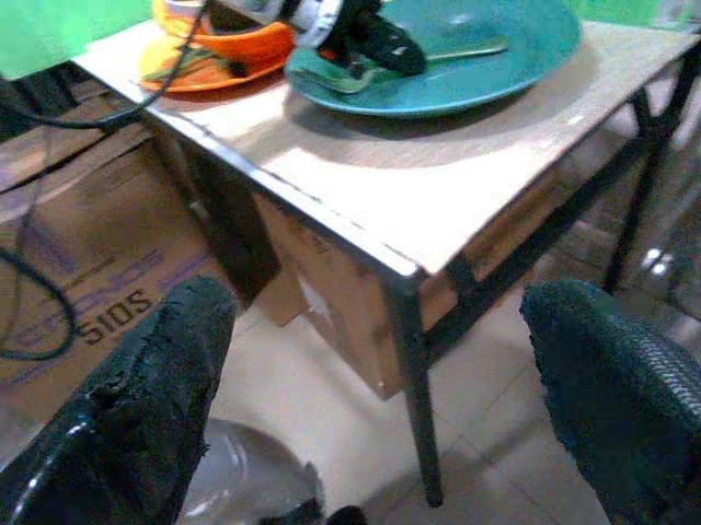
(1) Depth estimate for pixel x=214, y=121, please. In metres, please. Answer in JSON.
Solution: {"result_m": 0.408}
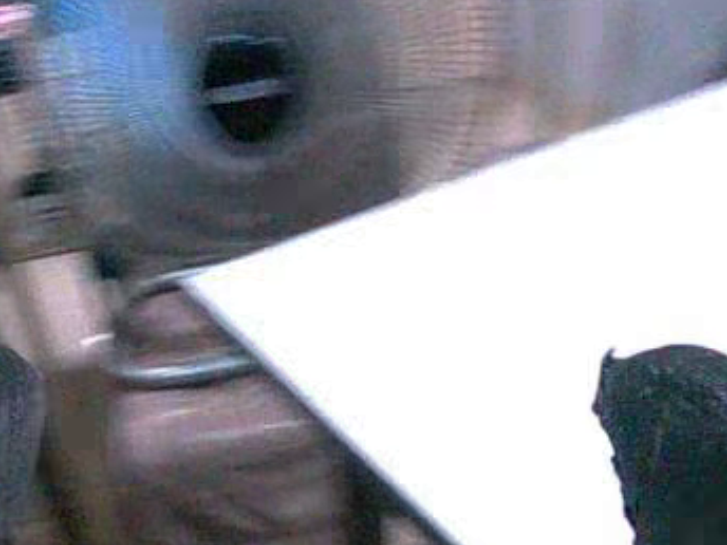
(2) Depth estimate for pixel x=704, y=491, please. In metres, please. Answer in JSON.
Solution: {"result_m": 0.081}
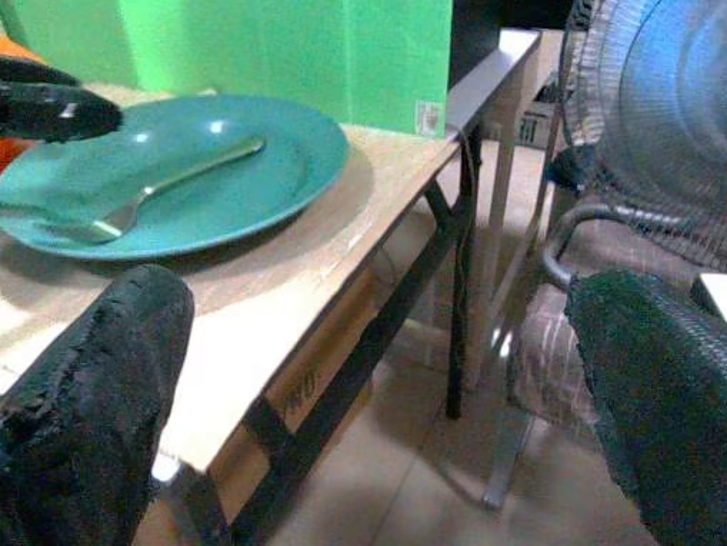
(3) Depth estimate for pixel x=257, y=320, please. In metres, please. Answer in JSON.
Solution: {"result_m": 0.301}
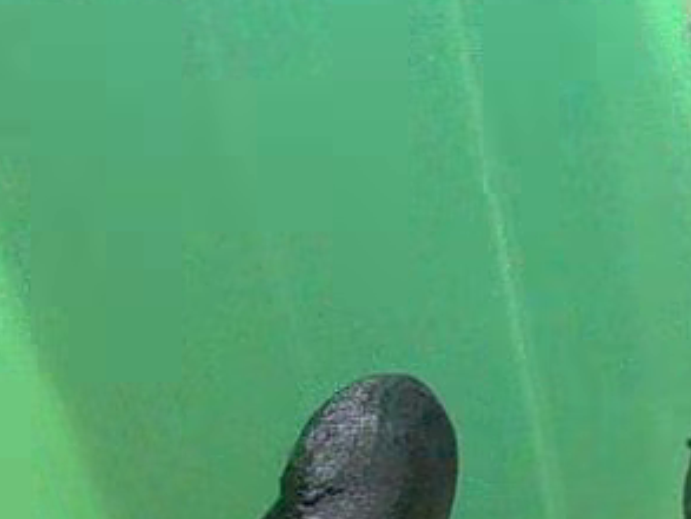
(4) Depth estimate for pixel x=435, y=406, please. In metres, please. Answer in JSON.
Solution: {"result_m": 0.092}
